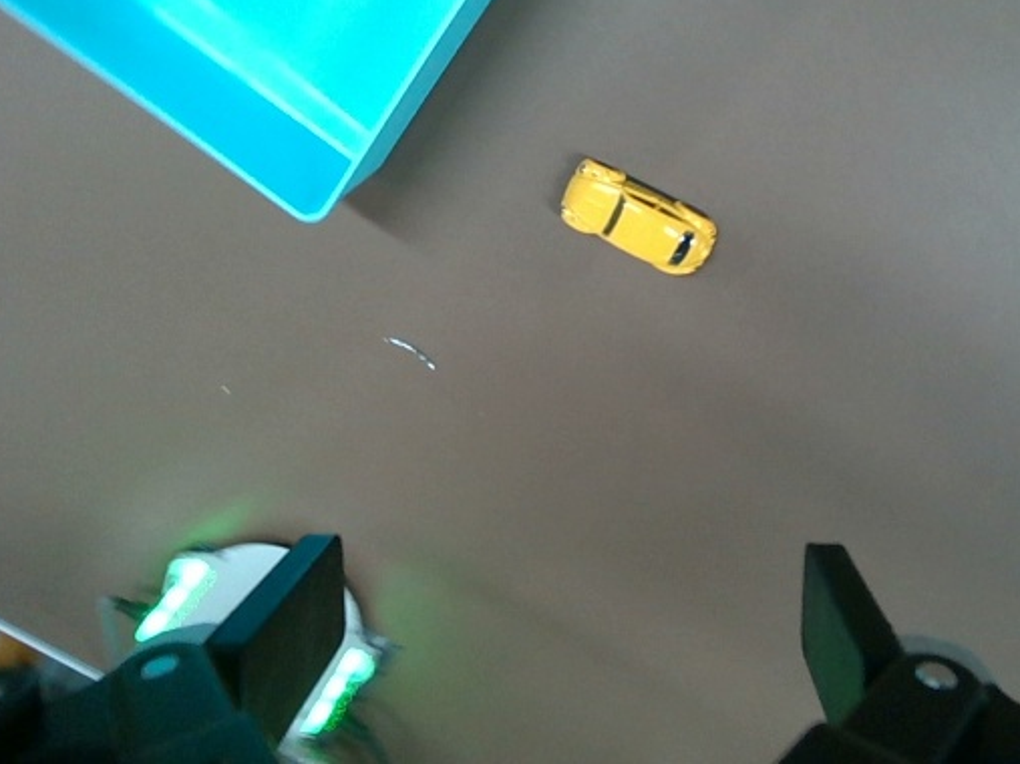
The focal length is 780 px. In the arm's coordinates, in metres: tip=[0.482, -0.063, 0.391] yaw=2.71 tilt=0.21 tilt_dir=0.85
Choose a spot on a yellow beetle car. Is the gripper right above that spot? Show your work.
Yellow beetle car: pixel (610, 206)
Where the gripper would land: (640, 223)
Error right in the image ≈ -0.020 m
Error up in the image ≈ 0.012 m
Image right, in the arm's axes = (cos(yaw), sin(yaw)) = (cos(2.71), sin(2.71)) = (-0.908, 0.418)
Image up, in the arm's axes = (-sin(yaw), cos(yaw)) = (-0.418, -0.908)
Move = error right * image right + error up * image up = -0.020 * (-0.908, 0.418) + 0.012 * (-0.418, -0.908) = (0.013, -0.019) m
New position = tip + move = (0.482, -0.063) + (0.013, -0.019) = (0.495, -0.082) m
Distance to move = sqrt(0.013^2 + (-0.019)^2) = 0.023 m
Lined up (within 0.02 m)? 0.023 >= 0.02, so no
